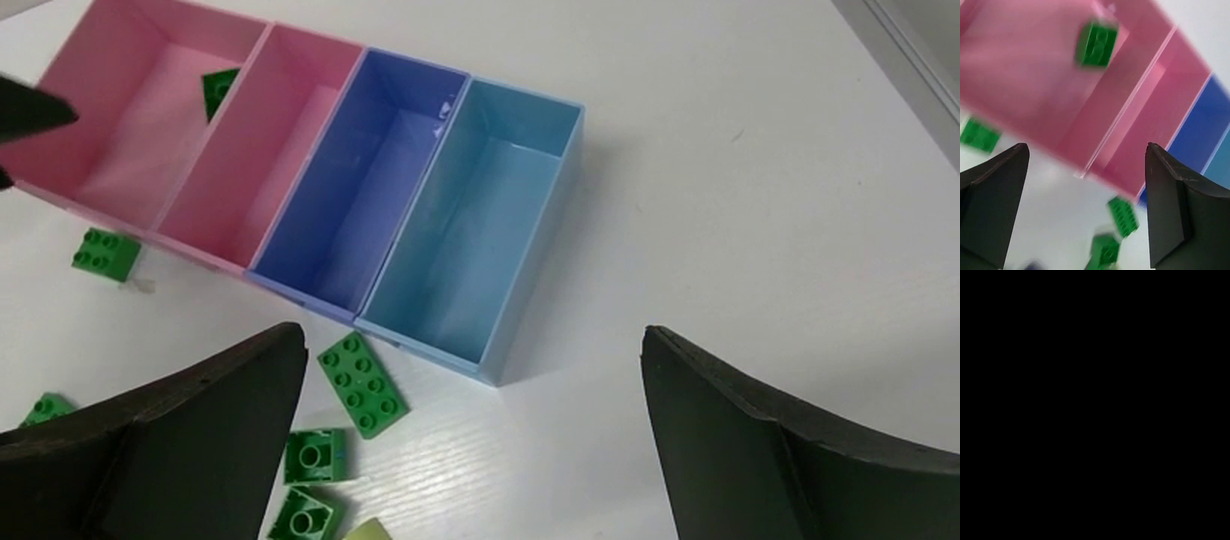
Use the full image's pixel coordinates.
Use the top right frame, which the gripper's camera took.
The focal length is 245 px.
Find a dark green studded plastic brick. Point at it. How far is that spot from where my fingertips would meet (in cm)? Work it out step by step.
Where the fingertips would meet: pixel (1077, 150), depth: about 14.9 cm
Dark green studded plastic brick: pixel (1097, 43), depth: about 23.9 cm
Forward = object depth - fingertip depth = 23.9 - 14.9 = 9.0 cm
Right of the fingertips: about 1.5 cm
Down from the fingertips: about -9.5 cm
Distance = sqrt(forward^2 + right^2 + down^2) = sqrt(9.0^2 + 1.5^2 + (-9.5)^2) = 13.2 cm
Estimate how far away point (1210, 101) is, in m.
0.328
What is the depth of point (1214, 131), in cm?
30.8
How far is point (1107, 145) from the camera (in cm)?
30.6
